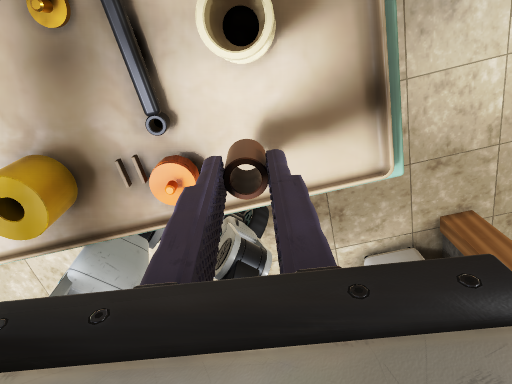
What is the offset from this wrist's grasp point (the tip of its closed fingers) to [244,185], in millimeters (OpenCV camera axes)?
(-1, 10, 3)

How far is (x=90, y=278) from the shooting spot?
0.521 metres

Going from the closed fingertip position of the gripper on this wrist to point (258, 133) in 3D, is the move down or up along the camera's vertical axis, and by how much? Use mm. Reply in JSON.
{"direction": "up", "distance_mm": 33}

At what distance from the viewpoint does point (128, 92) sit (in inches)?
9.55

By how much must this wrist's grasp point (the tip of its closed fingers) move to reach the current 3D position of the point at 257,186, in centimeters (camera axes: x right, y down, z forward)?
(0.7, 1.1, -0.6)

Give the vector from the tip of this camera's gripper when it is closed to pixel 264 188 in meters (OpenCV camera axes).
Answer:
(0.012, 0.012, -0.010)

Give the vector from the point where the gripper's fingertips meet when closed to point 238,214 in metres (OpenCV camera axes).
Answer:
(-0.054, 0.092, 0.901)

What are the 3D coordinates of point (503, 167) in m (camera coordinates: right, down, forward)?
(0.899, -0.089, 1.167)

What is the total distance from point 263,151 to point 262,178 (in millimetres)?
31

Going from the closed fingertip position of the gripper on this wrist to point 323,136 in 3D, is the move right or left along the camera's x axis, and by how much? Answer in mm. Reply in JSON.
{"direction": "right", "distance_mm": 61}

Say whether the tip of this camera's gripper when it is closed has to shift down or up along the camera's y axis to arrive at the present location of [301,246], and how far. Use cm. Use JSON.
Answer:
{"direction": "down", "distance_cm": 3.2}

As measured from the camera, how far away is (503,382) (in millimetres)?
50

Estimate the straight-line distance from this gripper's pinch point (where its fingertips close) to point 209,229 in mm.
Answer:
82

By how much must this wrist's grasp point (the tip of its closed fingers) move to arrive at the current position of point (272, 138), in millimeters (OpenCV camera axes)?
(20, -29, 52)

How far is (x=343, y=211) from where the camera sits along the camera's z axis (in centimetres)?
123.6

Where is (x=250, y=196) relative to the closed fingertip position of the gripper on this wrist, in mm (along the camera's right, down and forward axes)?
(3, 17, -8)

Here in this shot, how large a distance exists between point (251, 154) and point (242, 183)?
25 mm

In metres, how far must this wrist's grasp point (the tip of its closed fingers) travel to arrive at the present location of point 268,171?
0.035

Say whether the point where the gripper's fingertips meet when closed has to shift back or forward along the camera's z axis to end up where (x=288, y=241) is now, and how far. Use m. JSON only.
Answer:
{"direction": "back", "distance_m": 0.097}

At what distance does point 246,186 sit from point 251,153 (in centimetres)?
2.3
